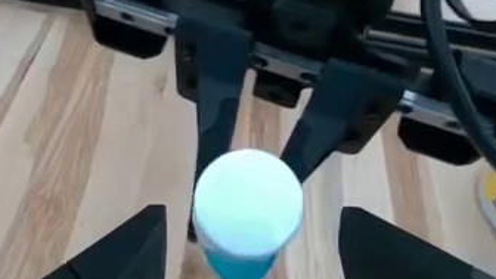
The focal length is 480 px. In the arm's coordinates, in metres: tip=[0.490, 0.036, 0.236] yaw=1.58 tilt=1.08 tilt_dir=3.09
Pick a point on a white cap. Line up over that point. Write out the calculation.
White cap: at (247, 204)
Going straight down, the gripper lands at: (255, 224)
Error right in the picture ≈ -0.004 m
Error up in the picture ≈ -0.003 m
Picture right, in the arm's axes = (cos(yaw), sin(yaw)) = (cos(1.58), sin(1.58)) = (-0.009, 1.000)
Picture up, in the arm's axes = (-sin(yaw), cos(yaw)) = (-1.000, -0.009)
Move = error right * picture right + error up * picture up = -0.004 * (-0.009, 1.000) + (-0.003) * (-1.000, -0.009) = (0.003, -0.004) m
Target = tip + move = (0.490, 0.036) + (0.003, -0.004) = (0.493, 0.032) m
Distance to move = sqrt(0.003^2 + (-0.004)^2) = 0.005 m
Lined up before moving (within 0.02 m)? 0.005 < 0.02, so yes
